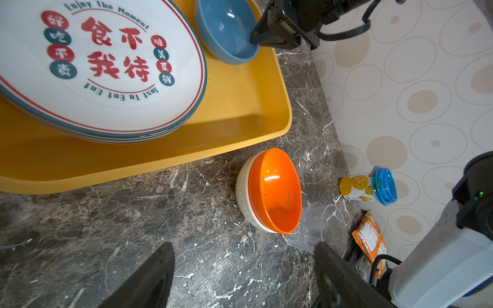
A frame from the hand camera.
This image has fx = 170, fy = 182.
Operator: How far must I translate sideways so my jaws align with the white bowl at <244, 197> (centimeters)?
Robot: right by 0.2
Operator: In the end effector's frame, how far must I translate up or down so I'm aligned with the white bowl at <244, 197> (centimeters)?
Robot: down by 6.4
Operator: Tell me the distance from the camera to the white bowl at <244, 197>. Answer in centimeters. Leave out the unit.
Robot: 23.1
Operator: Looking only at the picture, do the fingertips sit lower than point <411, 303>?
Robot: no
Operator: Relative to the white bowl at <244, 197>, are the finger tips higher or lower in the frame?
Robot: lower
